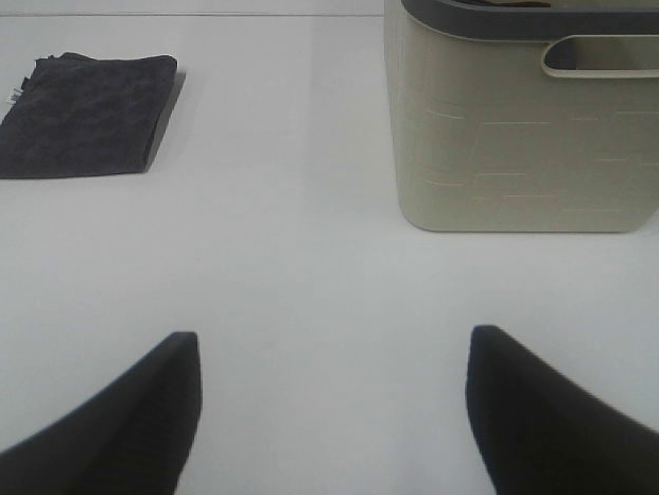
Estimate how far from the lens the spot at 332,99 is.
[1] 10.8 inches [2] 22.8 inches
[2] 22.8 inches

What's the 3D distance the spot at 413,180 to the spot at 636,103?
[1] 6.2 inches [2] 1.7 inches [3] 3.2 inches
[1] 6.2 inches

distance camera the spot at 429,267
[1] 8.2 inches [2] 17.3 inches
[2] 17.3 inches

The spot at 413,180 is how far from the camera?
[1] 30.3 inches [2] 9.2 inches [3] 55.2 inches [4] 16.7 inches
[4] 16.7 inches

The spot at 636,103 — depth?
[1] 13.6 inches [2] 7.5 inches [3] 24.7 inches
[1] 13.6 inches

